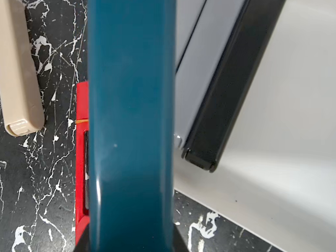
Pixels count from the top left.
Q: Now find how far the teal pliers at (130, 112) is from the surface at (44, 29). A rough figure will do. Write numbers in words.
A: twenty-three centimetres
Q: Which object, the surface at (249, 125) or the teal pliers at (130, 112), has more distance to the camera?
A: the surface at (249, 125)
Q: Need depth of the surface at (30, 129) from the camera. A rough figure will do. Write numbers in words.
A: twenty centimetres
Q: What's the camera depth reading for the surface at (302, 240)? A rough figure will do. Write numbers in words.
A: twenty centimetres
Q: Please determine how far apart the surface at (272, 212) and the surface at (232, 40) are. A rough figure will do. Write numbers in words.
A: thirteen centimetres
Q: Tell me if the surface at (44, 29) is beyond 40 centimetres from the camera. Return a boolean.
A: false
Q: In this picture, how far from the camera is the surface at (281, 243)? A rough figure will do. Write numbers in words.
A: eighteen centimetres
